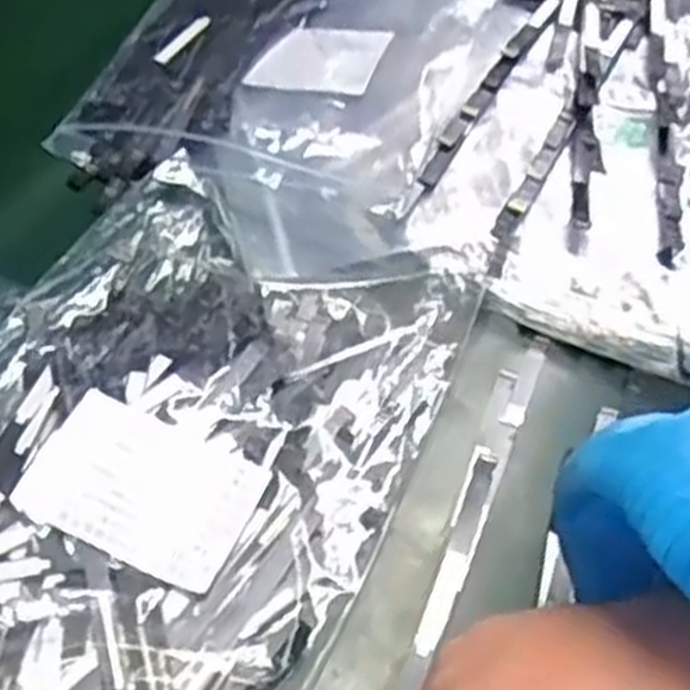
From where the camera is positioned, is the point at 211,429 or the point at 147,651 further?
the point at 211,429

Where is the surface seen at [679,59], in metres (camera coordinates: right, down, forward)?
(0.154, -0.132, 0.493)

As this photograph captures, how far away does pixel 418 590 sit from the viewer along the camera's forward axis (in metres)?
0.327

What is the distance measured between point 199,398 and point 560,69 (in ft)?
0.797

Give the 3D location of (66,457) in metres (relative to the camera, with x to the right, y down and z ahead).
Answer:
(-0.091, 0.037, 0.336)

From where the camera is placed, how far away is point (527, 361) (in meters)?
0.394

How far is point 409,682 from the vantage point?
1.011 feet

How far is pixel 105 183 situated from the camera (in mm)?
429

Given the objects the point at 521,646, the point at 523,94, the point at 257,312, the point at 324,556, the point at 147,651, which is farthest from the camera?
the point at 523,94

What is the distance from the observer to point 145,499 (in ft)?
1.081

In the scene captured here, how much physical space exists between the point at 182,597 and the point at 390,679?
67 mm

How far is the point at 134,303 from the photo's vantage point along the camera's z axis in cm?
38.4

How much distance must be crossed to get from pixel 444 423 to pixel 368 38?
0.682 feet

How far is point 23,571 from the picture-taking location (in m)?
0.310

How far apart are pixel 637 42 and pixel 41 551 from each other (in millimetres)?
363

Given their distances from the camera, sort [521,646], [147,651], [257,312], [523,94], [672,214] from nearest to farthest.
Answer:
[521,646] → [147,651] → [257,312] → [672,214] → [523,94]

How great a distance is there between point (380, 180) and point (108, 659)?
213 millimetres

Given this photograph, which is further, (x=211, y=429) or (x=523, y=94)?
(x=523, y=94)

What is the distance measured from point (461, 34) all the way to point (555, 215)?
0.401ft

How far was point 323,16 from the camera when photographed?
1.646 feet

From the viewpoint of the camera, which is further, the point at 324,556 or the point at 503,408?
the point at 503,408

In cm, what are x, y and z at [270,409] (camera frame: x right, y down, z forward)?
(-2.6, 2.3, 35.9)

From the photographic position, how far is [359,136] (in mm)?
430
